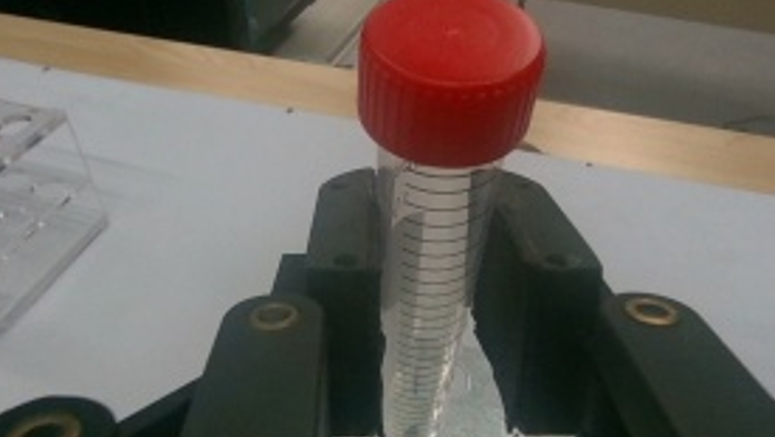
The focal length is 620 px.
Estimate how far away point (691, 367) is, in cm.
6.2
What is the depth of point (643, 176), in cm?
37.5
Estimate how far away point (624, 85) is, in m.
1.832
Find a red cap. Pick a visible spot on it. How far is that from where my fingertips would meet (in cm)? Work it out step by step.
Where the fingertips would meet: at (431, 264), depth ≈ 11.2 cm
Red cap: at (452, 49), depth ≈ 6.0 cm
Ahead = object depth - fingertip depth = 6.0 - 11.2 = -5.2 cm
Right of the fingertips ≈ -0.2 cm
Down from the fingertips ≈ -2.4 cm
Straight-line distance = sqrt(ahead^2 + right^2 + down^2) = sqrt((-5.2)^2 + (-0.2)^2 + (-2.4)^2) = 5.7 cm
